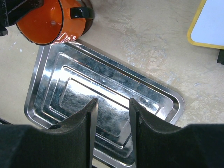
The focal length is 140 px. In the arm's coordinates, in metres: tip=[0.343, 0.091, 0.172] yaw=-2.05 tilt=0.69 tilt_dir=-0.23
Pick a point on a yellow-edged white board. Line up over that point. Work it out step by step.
Yellow-edged white board: pixel (210, 21)
Going straight down, the gripper lands at: (128, 76)
Gap right in the image ≈ 0.126 m
Gap up in the image ≈ 0.097 m
Image right, in the arm's axes = (cos(yaw), sin(yaw)) = (cos(-2.05), sin(-2.05)) = (-0.461, -0.887)
Image up, in the arm's axes = (-sin(yaw), cos(yaw)) = (0.887, -0.461)
Move = gap right × image right + gap up × image up = 0.126 × (-0.461, -0.887) + 0.097 × (0.887, -0.461) = (0.028, -0.156) m
Target = tip + move = (0.343, 0.091) + (0.028, -0.156) = (0.371, -0.065) m
Distance to move = √(0.028² + (-0.156)²) = 0.158 m
Lined up to begin with (within 0.02 m)? 0.158 ≥ 0.02, so no
